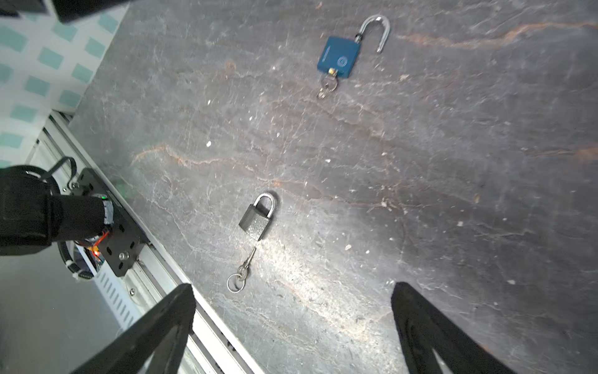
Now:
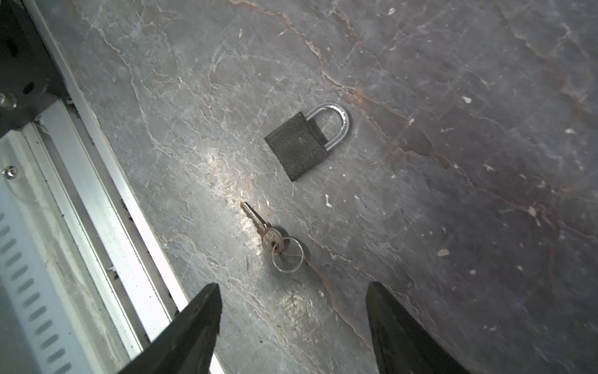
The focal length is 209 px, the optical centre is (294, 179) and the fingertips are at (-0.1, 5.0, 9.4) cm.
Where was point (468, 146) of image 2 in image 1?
[338, 183]
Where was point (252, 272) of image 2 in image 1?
[256, 300]
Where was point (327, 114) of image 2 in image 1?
[264, 198]
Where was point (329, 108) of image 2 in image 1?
[262, 196]
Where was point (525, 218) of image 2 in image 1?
[381, 209]
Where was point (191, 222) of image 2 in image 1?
[219, 283]
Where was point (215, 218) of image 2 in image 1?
[229, 276]
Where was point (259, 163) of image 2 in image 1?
[242, 237]
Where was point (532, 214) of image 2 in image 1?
[384, 206]
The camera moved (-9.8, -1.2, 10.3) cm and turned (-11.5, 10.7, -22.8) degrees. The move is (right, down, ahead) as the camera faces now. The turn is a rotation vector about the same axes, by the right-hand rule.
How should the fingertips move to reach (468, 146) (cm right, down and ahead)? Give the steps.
Same point in image 1: (338, 183)
Lens distortion: small
Corrected for the turn = (338, 183) rotated by (11.5, -10.7, 22.8) degrees = (303, 151)
Disparity in x = 303 - 468 = -165 px
Pixels from centre = 303 - 294 = 9 px
Depth = (focal length × move right - pixels from centre × move ahead) / disparity = (209 × (-9.8) - 9 × 10.3) / (-165) = (-2048.2 - 92.7) / (-165) = -2140.9 / (-165) = 13.0 cm
Right of the camera ≈ 10.9 cm
Down from the camera ≈ -1.9 cm
From the fingertips = (right, down, depth) - fingertips = (10.9, -1.9, 13.0) - (-0.1, 5.0, 9.4) = (11.0, -6.9, 3.6) cm
Between the fingers? no
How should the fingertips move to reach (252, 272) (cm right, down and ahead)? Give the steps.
Same point in image 1: (256, 300)
Lens distortion: small
Corrected for the turn = (256, 300) rotated by (11.5, -10.7, 22.8) degrees = (183, 226)
Disparity in x = 183 - 252 = -69 px
Pixels from centre = 183 - 294 = -111 px
Depth = (focal length × move right - pixels from centre × move ahead) / disparity = (209 × (-9.8) - (-111) × 10.3) / (-69) = (-2048.2 - (-1143.3)) / (-69) = -904.9 / (-69) = 13.1 cm
Right of the camera ≈ -2.6 cm
Down from the camera ≈ 5.5 cm
From the fingertips = (right, down, depth) - fingertips = (-2.6, 5.5, 13.1) - (-0.1, 5.0, 9.4) = (-2.5, 0.5, 3.7) cm
Between the fingers? no
